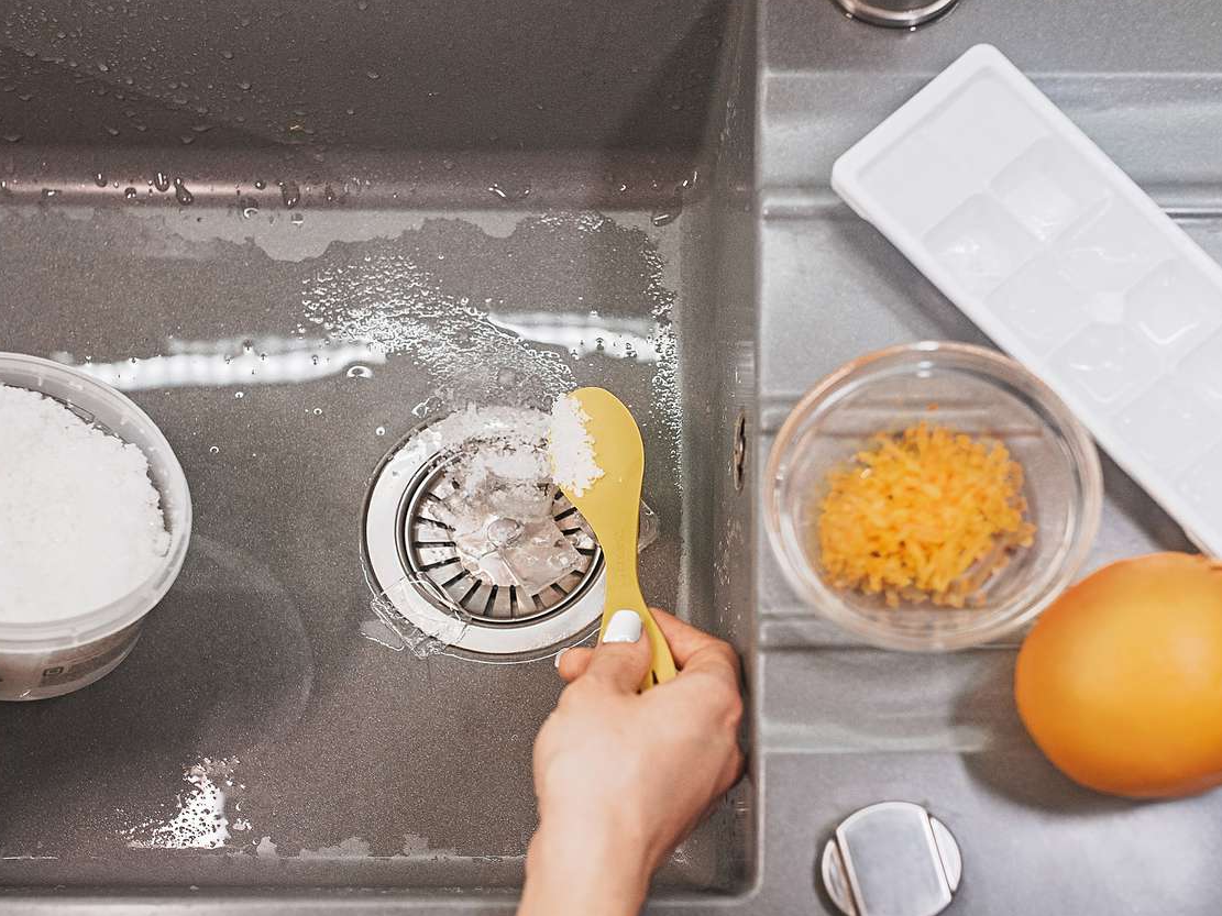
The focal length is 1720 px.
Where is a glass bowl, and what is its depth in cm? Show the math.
Position in the image: (957, 408)
Endpoints: (766, 466), (1099, 499)
Size in pixels = √((1099 − 766)² + (499 − 466)²) = 335 px
Real size ≈ 11.1 cm
Depth = focal length × real size ÷ size in pixels = 1720 × 11.1 ÷ 335 = 57.0 cm
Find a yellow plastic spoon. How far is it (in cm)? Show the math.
Position in the image: (619, 515)
Endpoints: (593, 386), (646, 690)
Size in pixels = √((646 − 593)² + (690 − 386)²) = 309 px
Real size ≈ 11.7 cm
Depth = focal length × real size ÷ size in pixels = 1720 × 11.7 ÷ 309 = 65.1 cm
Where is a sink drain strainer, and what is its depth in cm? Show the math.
Position in the image: (482, 538)
Endpoints: (413, 432), (551, 647)
Size in pixels = √((551 − 413)² + (647 − 432)²) = 255 px
Real size ≈ 10.3 cm
Depth = focal length × real size ÷ size in pixels = 1720 × 10.3 ÷ 255 = 69.5 cm
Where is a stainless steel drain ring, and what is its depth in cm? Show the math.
Position in the image: (477, 605)
Endpoints: (369, 495), (567, 643)
Size in pixels = √((567 − 369)² + (643 − 495)²) = 247 px
Real size ≈ 9.9 cm
Depth = focal length × real size ÷ size in pixels = 1720 × 9.9 ÷ 247 = 68.9 cm
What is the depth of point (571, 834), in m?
0.54
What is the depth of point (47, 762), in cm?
67.3
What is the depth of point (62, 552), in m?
0.62
